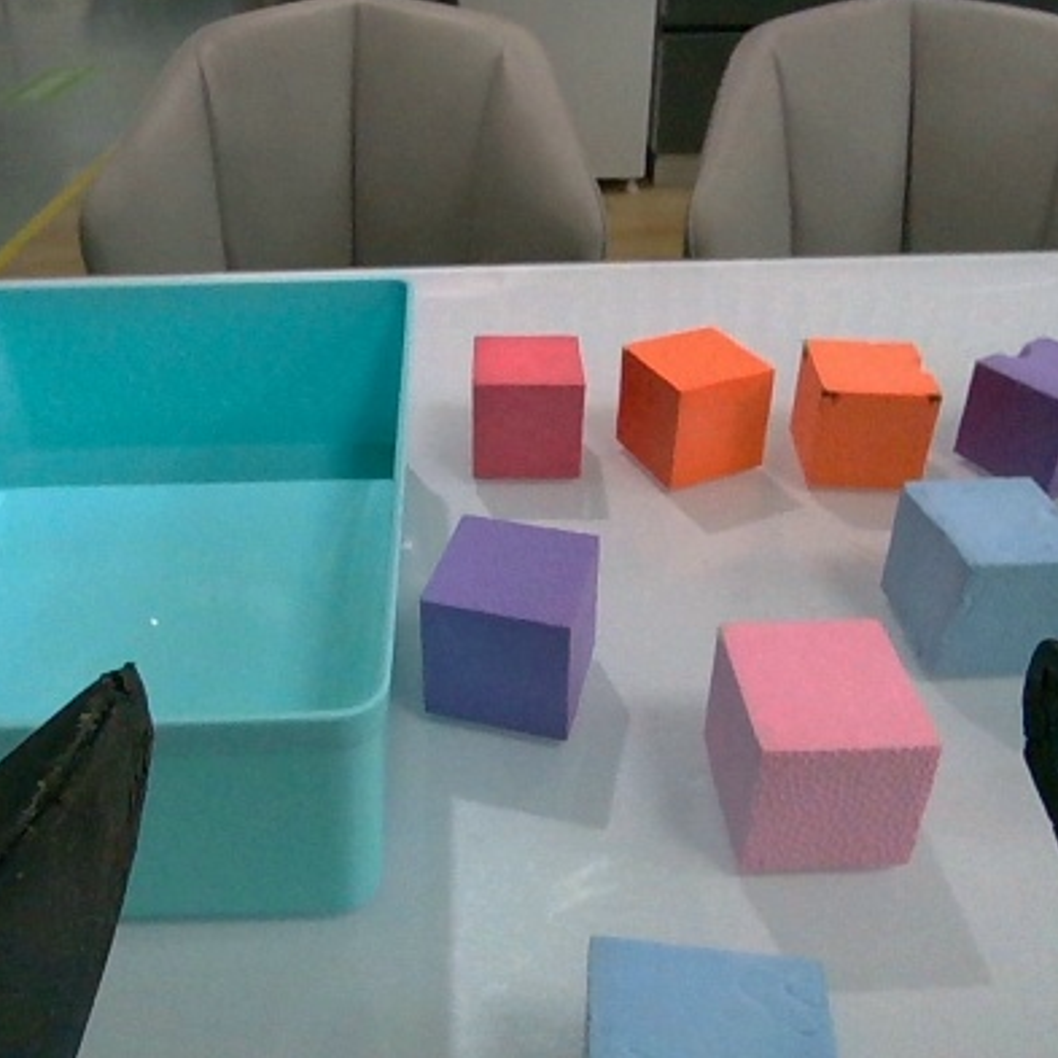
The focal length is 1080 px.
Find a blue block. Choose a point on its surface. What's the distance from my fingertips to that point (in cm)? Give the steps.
Where the fingertips would meet: at (553, 654), depth ≈ 10.2 cm
Blue block: at (989, 572), depth ≈ 41.9 cm
Ahead = object depth - fingertip depth = 41.9 - 10.2 = 31.7 cm
Right of the fingertips ≈ 19.9 cm
Down from the fingertips ≈ 3.5 cm
Straight-line distance = sqrt(ahead^2 + right^2 + down^2) = sqrt(31.7^2 + 19.9^2 + 3.5^2) = 37.6 cm
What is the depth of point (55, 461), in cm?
60.2
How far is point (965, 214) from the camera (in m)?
1.025
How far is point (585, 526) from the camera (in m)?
0.552
